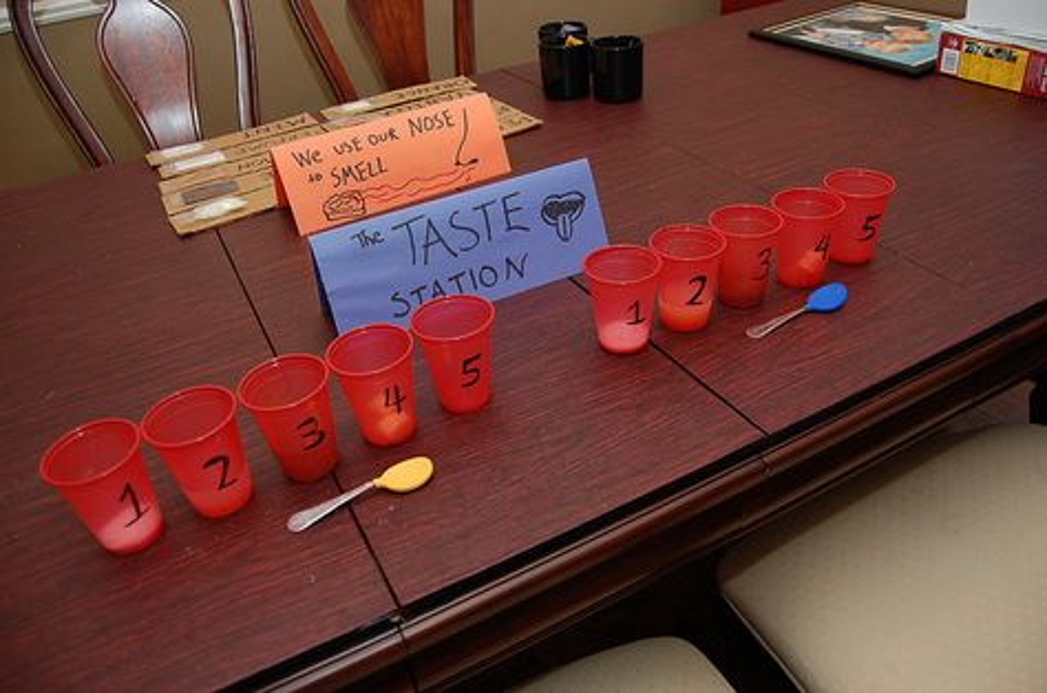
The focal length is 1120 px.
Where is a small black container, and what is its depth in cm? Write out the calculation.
Location: (617, 69)
Edges: (617, 36), (617, 102)
Size in pixels = 102 - 36 = 66 px
Real size ≈ 9.4 cm
Depth = focal length × real size / size in pixels = 1120 × 9.4 / 66 = 159.5 cm
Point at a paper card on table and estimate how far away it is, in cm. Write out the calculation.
Location: (460, 246)
Edges: (319, 285), (599, 208)
Size in pixels = √((599 - 319)² + (285 - 208)²) = 290 px
Real size ≈ 28.8 cm
Depth = focal length × real size / size in pixels = 1120 × 28.8 / 290 = 111.2 cm
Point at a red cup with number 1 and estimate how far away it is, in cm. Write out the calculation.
Location: (107, 484)
Edges: (73, 429), (142, 548)
Size in pixels = √((142 - 73)² + (548 - 429)²) = 138 px
Real size ≈ 11.1 cm
Depth = focal length × real size / size in pixels = 1120 × 11.1 / 138 = 90.1 cm
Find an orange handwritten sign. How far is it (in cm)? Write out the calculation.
Location: (389, 162)
Edges: (279, 193), (498, 133)
Size in pixels = √((498 - 279)² + (193 - 133)²) = 227 px
Real size ≈ 25.3 cm
Depth = focal length × real size / size in pixels = 1120 × 25.3 / 227 = 124.8 cm
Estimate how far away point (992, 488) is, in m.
1.205
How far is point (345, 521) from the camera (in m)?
0.920
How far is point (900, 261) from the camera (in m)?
1.158
